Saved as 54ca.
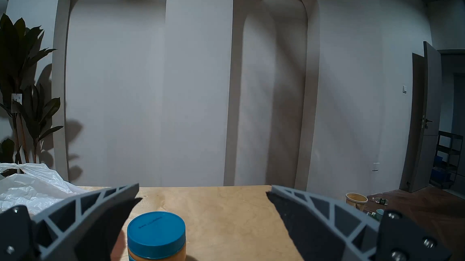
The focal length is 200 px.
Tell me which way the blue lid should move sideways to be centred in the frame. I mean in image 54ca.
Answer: right
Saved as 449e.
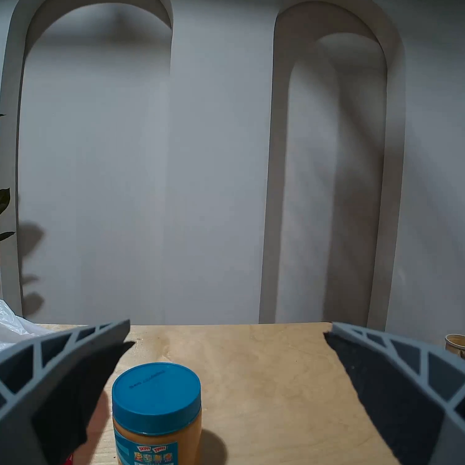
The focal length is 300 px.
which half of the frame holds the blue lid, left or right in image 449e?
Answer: left
